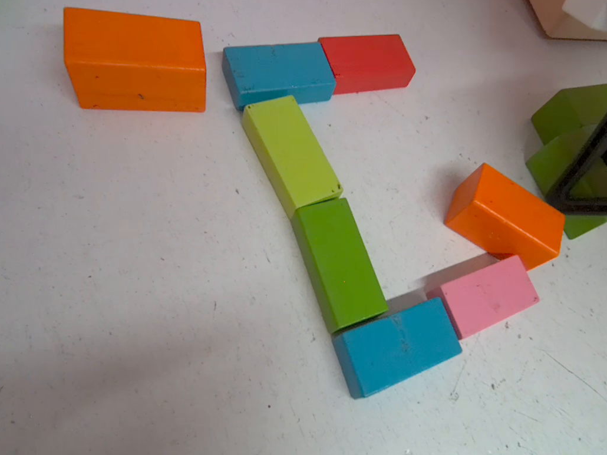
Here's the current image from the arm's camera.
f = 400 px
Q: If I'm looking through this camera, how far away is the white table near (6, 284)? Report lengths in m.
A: 0.161 m, roughly.
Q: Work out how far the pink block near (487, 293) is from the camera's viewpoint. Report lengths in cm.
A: About 21.5 cm from the camera.
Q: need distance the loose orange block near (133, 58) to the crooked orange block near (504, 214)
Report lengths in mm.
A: Roughly 201 mm in a straight line.
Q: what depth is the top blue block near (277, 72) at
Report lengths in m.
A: Somewhere near 0.222 m.
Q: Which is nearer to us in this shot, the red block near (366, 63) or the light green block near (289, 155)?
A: The light green block.
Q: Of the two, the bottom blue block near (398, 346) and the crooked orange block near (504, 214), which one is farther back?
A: I think the crooked orange block.
